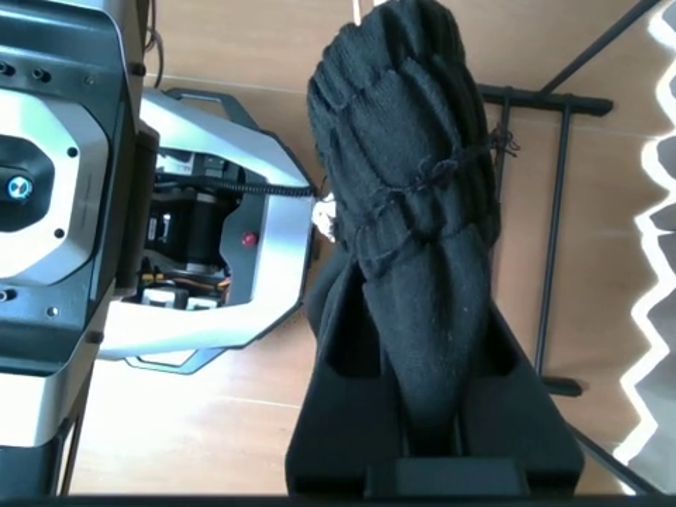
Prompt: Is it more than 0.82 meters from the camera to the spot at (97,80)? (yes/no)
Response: no

